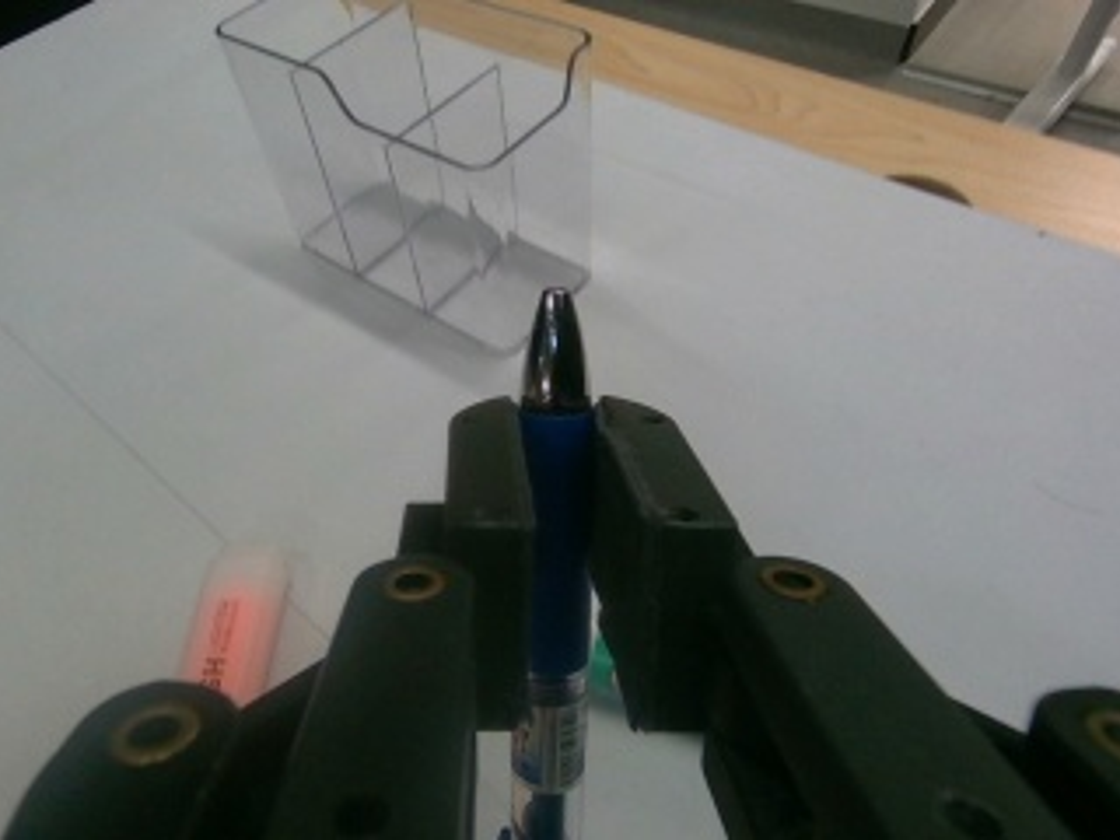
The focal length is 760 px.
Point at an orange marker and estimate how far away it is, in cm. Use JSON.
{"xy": [239, 607], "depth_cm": 22.7}
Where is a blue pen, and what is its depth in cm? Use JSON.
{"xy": [554, 383], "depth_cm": 9.9}
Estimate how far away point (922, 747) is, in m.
0.051
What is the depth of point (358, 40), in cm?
27.0
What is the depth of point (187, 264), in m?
0.349
